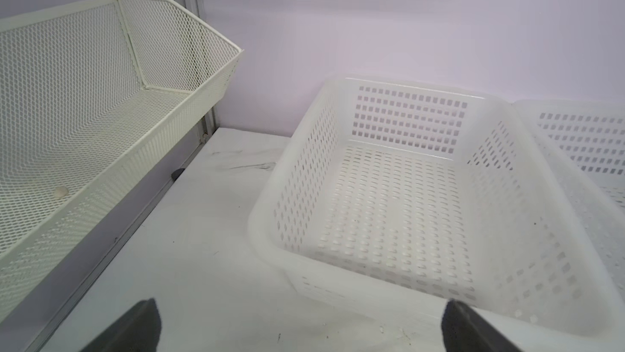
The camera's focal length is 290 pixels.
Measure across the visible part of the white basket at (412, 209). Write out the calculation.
Real size ≈ 26.3 cm
Edge pixels: (264, 189), (585, 233)
Apparent size = √((585 - 264)² + (233 - 189)²) = 324 px
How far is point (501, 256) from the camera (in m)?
0.298
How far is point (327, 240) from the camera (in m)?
0.341
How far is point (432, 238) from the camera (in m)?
0.346
